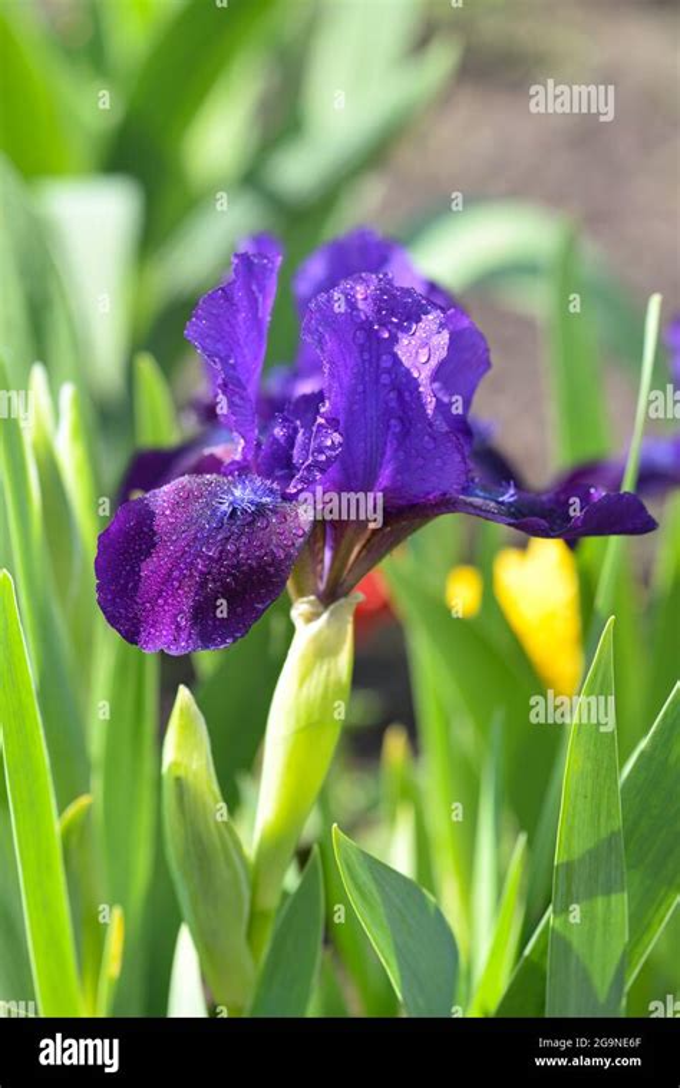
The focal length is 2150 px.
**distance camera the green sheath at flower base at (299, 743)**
about 31.0 centimetres

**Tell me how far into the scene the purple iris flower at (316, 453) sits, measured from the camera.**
about 29.8 centimetres

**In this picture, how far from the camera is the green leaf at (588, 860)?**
about 29.6 centimetres

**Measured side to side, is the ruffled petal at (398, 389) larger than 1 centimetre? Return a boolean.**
true

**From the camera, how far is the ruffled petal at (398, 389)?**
about 29.7 centimetres

